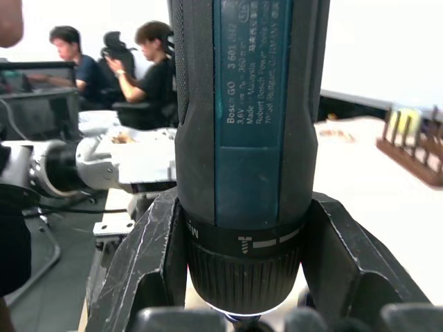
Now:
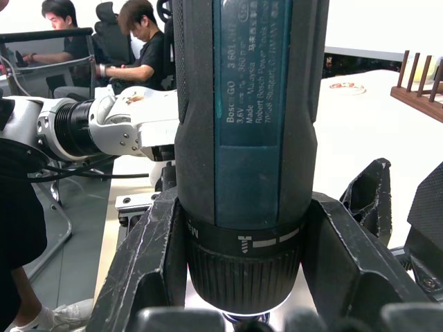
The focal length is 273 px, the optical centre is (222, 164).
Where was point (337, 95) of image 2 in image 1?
[327, 142]
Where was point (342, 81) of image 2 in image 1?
[332, 127]
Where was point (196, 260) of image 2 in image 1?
on the gripper
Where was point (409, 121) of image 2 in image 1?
[390, 176]
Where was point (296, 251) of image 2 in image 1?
on the gripper
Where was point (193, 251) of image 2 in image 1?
on the gripper
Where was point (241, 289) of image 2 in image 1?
on the gripper
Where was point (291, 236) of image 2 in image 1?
on the gripper
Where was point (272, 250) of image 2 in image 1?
on the gripper
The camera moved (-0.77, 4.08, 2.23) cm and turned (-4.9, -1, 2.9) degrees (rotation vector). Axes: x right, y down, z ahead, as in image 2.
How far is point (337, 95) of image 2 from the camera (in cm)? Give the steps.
Match in image 1: (327, 142)
Lens distortion: small
Without the rotation = (327, 142) rotated by (4.9, 1, -2.9) degrees = (332, 113)
Shift in y = 113 − 95 = 18 px
Pixels from centre = 113 − 164 = -51 px
Depth = (focal length × move down − pixels from centre × move ahead) / shift = (273 × 4.08 − (-51) × 2.23) / 18 = (1113.84 − (-113.73)) / 18 = 1227.57 / 18 = 68.2 cm
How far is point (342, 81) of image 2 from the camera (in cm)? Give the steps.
Match in image 1: (332, 127)
Lens distortion: small
Without the rotation = (332, 127) rotated by (4.9, 1, -2.9) degrees = (337, 97)
Shift in y = 97 − 81 = 16 px
Pixels from centre = 97 − 164 = -67 px
Depth = (focal length × move down − pixels from centre × move ahead) / shift = (273 × 4.08 − (-67) × 2.23) / 16 = (1113.84 − (-149.41)) / 16 = 1263.25 / 16 = 79.0 cm
